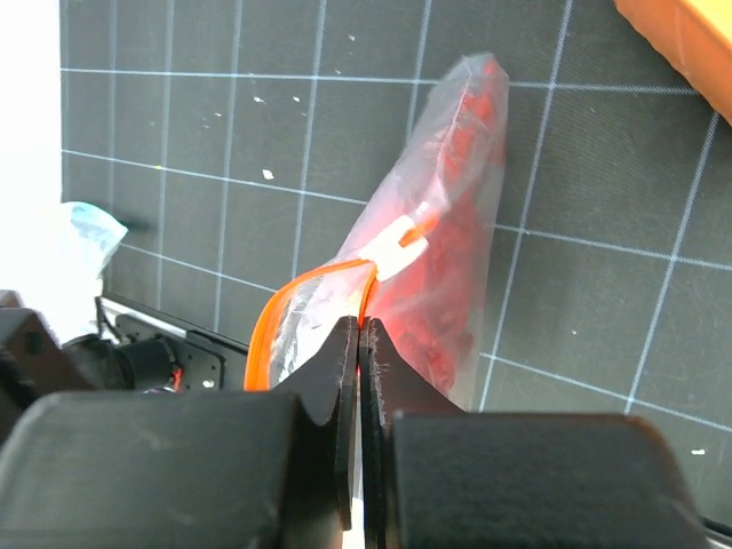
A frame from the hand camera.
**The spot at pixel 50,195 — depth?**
It's roughly 66.0 centimetres from the lens.

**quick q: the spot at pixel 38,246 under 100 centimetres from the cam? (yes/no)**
Yes.

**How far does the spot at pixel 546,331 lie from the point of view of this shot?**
Estimated at 35.4 centimetres.

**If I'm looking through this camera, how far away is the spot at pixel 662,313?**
Around 31.5 centimetres.

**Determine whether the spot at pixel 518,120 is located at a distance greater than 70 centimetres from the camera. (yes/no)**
No.

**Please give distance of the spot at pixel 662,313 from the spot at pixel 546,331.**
About 8.0 centimetres, straight-line.

